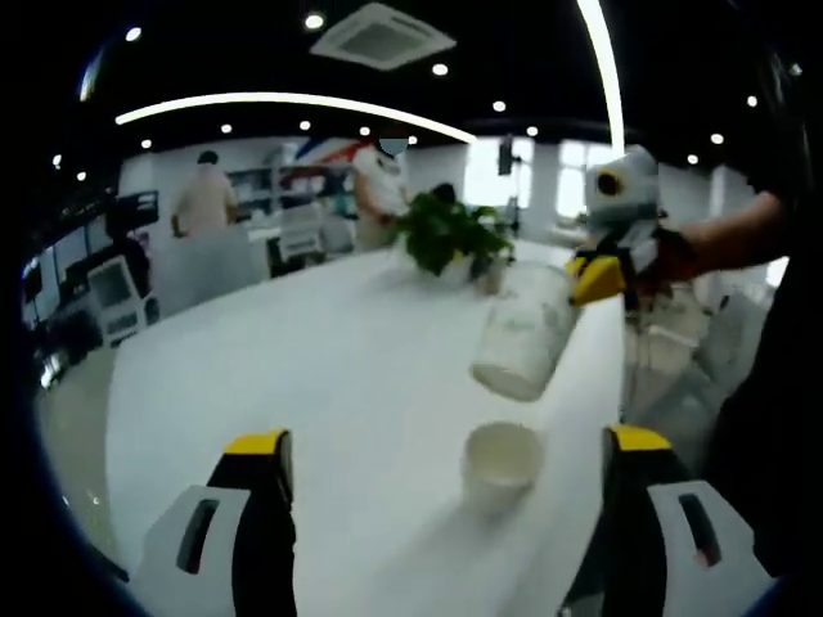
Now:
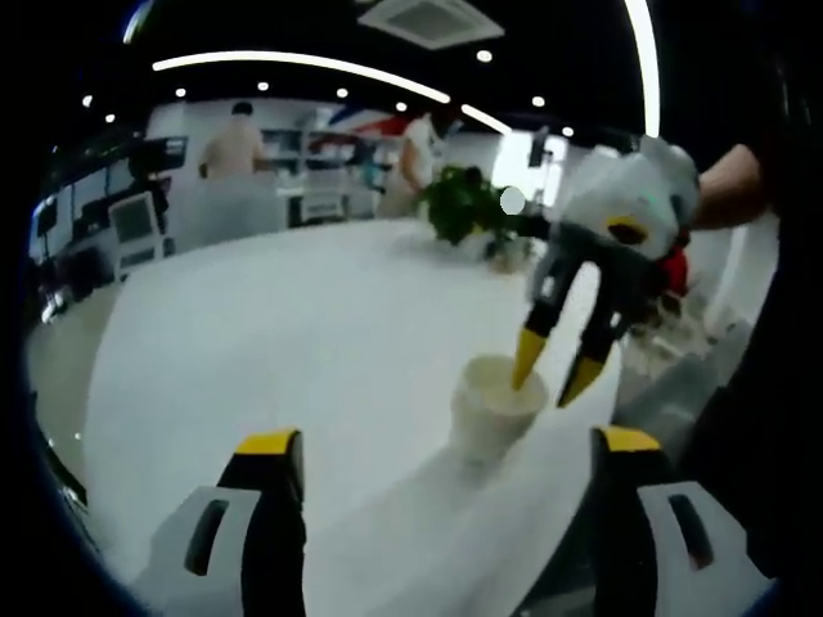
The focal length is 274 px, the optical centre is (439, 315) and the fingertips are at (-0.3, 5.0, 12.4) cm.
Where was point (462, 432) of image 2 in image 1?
[473, 491]
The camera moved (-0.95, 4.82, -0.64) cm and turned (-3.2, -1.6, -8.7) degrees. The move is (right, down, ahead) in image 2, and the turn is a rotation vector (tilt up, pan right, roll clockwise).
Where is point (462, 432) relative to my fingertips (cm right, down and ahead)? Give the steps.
Match in image 1: (473, 491)
Lens distortion: too large to triangulate
Estimated depth ~ 21.5 cm
Right of the camera ~ 1.9 cm
Down from the camera ~ 9.8 cm
From the fingertips = (right, down, depth) - fingertips = (1.9, 9.8, 21.5) - (-0.3, 5.0, 12.4) = (2.2, 4.8, 9.1) cm
Between the fingers? no
